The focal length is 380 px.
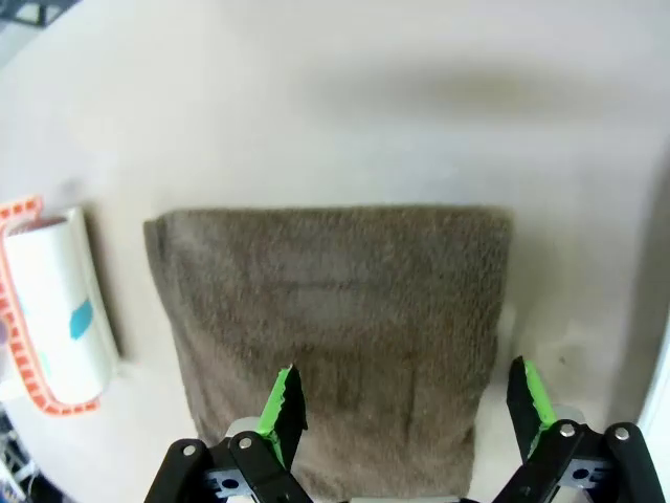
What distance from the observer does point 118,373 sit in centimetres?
23.6

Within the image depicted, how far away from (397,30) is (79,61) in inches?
7.56

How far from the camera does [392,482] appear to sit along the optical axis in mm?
161

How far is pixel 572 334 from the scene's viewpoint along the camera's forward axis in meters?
0.125

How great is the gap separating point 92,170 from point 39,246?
0.056 metres

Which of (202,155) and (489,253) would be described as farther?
(202,155)

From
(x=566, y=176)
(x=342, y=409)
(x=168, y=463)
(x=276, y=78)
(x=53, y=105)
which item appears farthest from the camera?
(x=53, y=105)

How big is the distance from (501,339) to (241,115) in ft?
0.453

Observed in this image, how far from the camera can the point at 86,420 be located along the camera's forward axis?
288mm

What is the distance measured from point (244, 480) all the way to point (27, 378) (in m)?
0.187

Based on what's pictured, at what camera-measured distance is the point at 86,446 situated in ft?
1.023

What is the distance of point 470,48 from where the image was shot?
0.366ft

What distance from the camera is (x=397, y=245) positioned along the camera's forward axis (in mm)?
132

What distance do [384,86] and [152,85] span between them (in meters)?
0.115

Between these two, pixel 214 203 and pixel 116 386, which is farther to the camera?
pixel 116 386

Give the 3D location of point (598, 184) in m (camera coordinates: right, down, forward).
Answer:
(0.094, -0.027, 0.108)

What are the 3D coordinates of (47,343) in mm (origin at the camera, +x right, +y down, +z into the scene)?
(-161, 46, 173)

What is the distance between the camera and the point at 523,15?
100mm

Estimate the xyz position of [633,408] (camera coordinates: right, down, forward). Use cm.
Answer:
(13.4, 6.4, 12.1)

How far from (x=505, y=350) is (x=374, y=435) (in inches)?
2.68

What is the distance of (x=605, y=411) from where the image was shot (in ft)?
0.414

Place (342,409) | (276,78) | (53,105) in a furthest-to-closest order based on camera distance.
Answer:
(53,105) > (342,409) > (276,78)

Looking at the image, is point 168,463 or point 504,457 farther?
point 504,457
